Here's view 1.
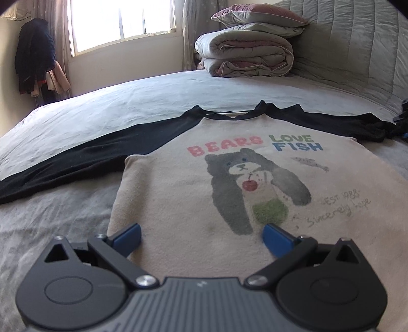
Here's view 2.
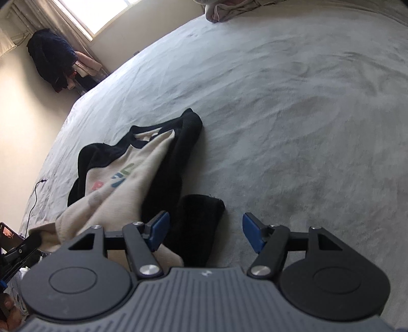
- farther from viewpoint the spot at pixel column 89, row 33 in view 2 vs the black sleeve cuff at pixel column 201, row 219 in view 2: The spot at pixel column 89, row 33 in view 2.
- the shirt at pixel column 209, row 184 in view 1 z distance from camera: 19.6 centimetres.
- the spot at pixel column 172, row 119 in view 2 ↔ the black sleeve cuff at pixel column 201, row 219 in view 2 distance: 21.3 centimetres.
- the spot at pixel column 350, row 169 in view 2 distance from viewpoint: 15.0 centimetres.
